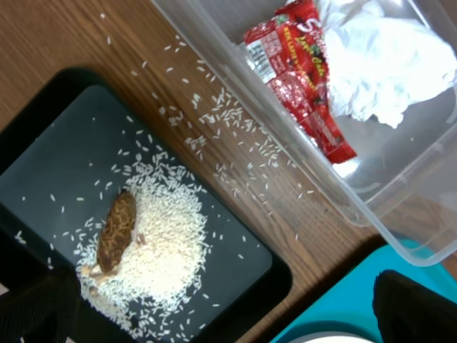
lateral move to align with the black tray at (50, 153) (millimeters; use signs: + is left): +163
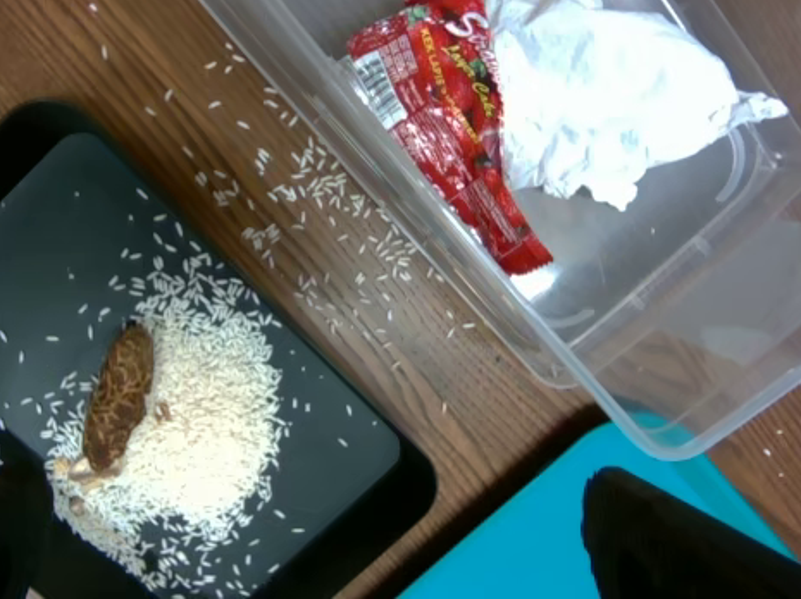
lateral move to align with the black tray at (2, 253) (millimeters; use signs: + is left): +161
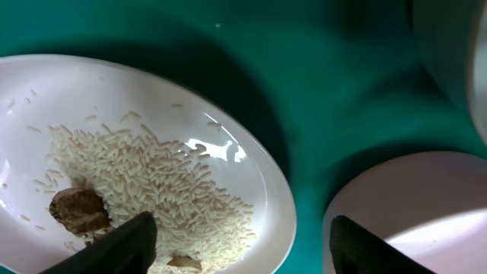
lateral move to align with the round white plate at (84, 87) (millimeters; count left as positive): +67
